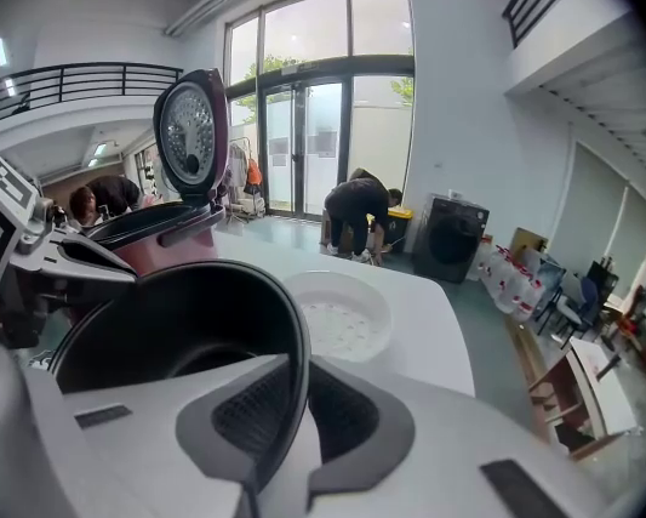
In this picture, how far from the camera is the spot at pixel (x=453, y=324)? 0.32 m, roughly.
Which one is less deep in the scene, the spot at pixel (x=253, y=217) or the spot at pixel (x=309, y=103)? The spot at pixel (x=309, y=103) sits closer.
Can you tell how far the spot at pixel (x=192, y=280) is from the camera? It's about 0.15 m away.
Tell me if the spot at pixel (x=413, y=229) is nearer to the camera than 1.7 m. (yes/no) No
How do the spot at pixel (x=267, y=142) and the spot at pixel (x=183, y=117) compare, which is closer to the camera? the spot at pixel (x=183, y=117)
